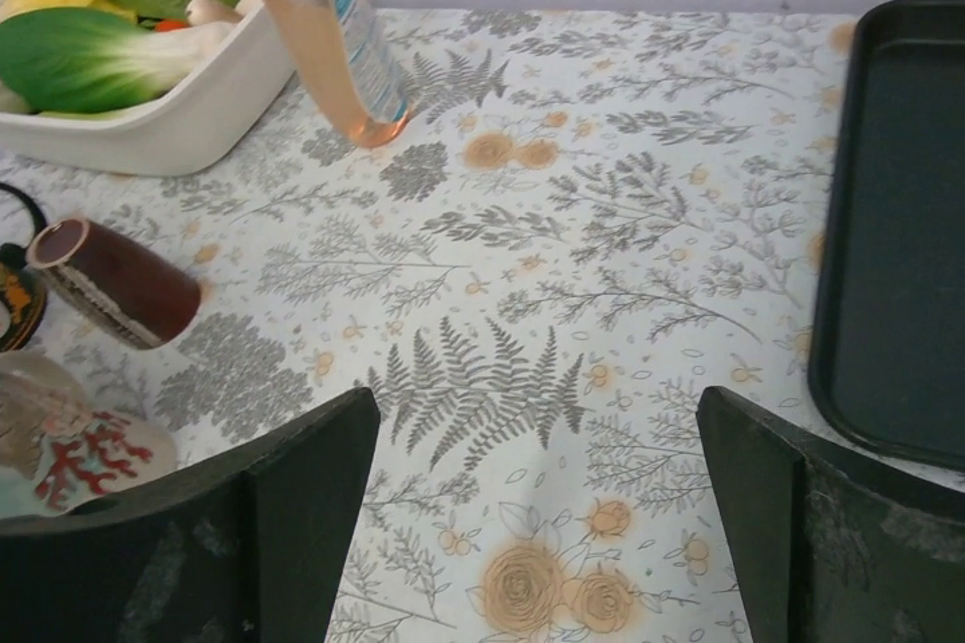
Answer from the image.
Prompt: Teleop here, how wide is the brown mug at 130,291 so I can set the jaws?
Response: Just about 58 millimeters.

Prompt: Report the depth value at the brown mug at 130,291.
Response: It's about 386 millimeters away.

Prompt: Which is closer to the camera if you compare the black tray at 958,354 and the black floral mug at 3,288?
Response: The black tray is in front.

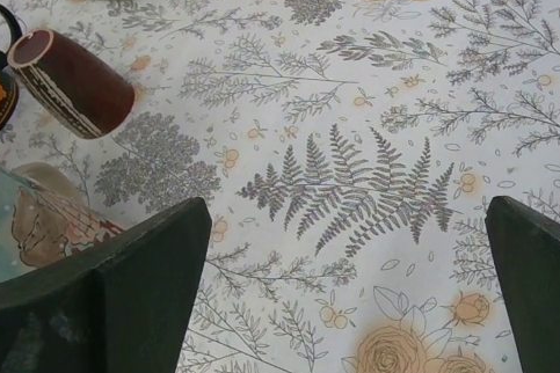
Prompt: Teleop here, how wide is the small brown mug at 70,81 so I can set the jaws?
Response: Just about 57 millimeters.

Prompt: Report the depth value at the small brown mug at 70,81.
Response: It's about 402 millimeters away.

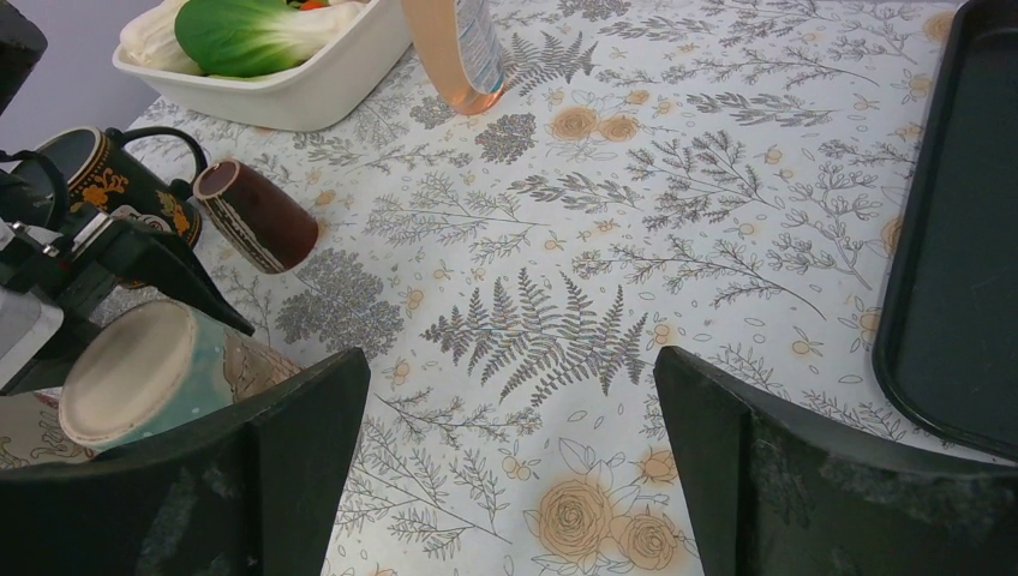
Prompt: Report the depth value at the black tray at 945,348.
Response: It's about 275 millimeters away.

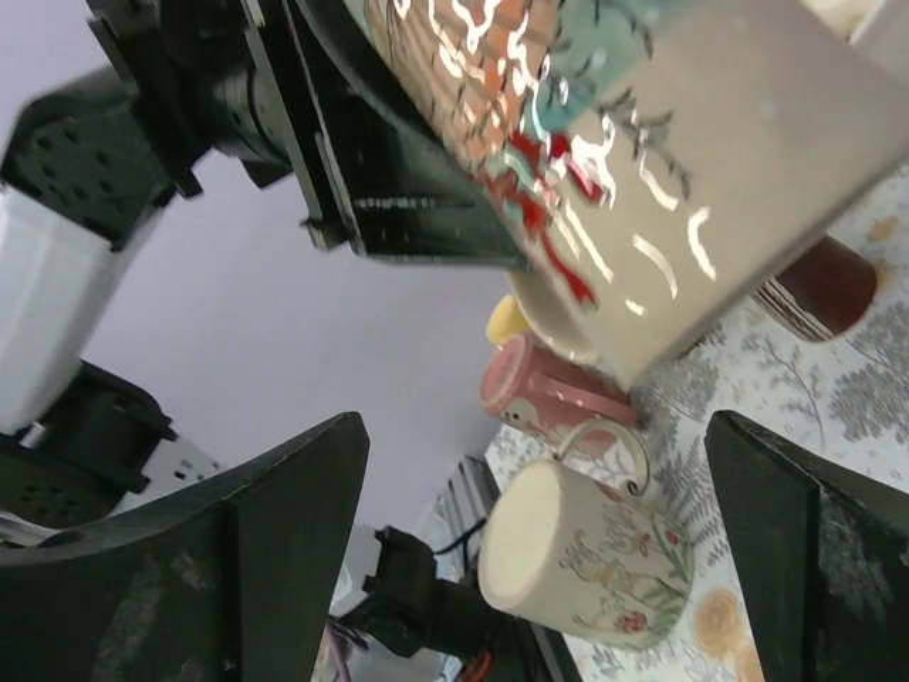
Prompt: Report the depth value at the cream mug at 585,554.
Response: It's about 372 millimeters away.

